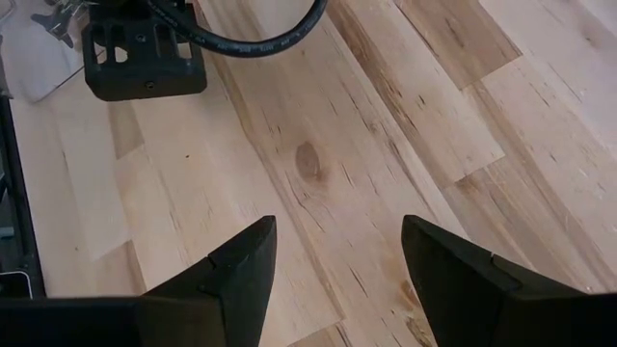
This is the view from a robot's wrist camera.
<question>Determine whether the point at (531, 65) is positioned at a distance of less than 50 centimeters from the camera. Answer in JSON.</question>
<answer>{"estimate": true}</answer>
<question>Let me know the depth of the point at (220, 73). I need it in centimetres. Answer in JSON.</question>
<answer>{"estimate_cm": 25.5}</answer>
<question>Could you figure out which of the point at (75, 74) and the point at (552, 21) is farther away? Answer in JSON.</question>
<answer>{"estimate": "point at (75, 74)"}</answer>
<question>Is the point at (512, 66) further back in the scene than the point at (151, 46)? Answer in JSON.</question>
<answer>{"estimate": true}</answer>
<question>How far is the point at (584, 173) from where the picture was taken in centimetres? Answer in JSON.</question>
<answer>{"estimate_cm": 17.4}</answer>
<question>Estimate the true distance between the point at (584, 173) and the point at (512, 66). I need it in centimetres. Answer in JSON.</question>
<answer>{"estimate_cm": 7.5}</answer>
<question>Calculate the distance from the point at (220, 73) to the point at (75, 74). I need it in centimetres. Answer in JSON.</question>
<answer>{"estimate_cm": 16.1}</answer>
